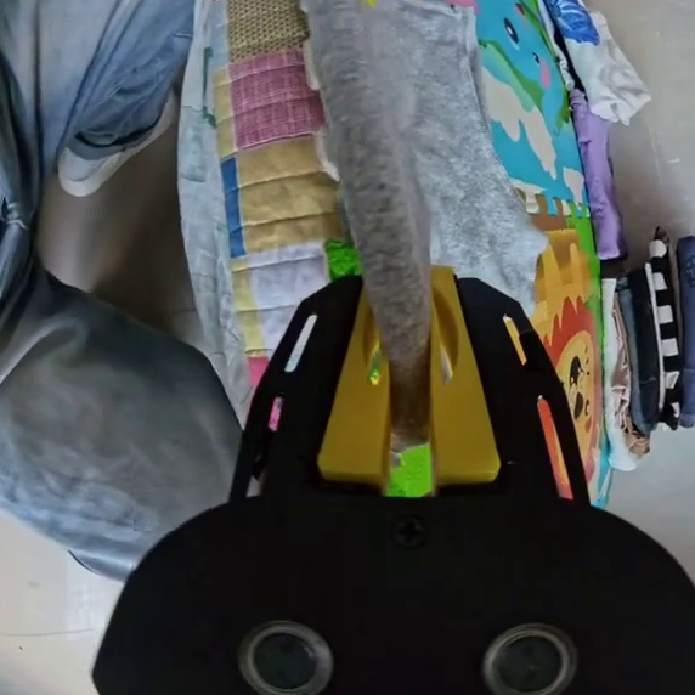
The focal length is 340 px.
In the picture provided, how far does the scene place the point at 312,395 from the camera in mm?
79

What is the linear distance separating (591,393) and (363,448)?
72.0 cm

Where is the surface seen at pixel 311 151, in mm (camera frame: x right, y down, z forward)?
(-30, -136, 217)

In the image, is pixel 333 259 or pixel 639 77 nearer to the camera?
pixel 333 259

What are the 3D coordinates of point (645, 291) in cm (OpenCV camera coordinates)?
(65.3, -9.1, 56.1)

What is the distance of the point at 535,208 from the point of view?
40.9 cm

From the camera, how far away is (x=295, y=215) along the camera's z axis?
0.750ft

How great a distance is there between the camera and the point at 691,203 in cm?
60.1

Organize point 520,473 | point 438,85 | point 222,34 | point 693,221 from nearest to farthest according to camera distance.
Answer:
point 520,473, point 222,34, point 438,85, point 693,221

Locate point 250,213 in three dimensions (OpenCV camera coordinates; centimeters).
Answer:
(-7.5, -9.6, 23.9)

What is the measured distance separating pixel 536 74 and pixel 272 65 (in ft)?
1.802

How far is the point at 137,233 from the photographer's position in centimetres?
65.8

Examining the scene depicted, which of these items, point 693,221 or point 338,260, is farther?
point 693,221

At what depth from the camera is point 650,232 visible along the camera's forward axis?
0.749 metres

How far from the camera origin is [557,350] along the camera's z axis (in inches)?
17.82

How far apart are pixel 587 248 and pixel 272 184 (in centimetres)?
66.1

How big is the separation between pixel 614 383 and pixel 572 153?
21.49 inches

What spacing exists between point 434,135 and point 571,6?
29.44 inches

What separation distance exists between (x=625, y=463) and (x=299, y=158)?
0.993m

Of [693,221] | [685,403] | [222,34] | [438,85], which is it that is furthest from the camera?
[693,221]

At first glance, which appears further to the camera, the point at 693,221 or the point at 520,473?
the point at 693,221

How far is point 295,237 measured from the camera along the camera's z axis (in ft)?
0.763

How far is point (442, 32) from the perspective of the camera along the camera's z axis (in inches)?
9.82
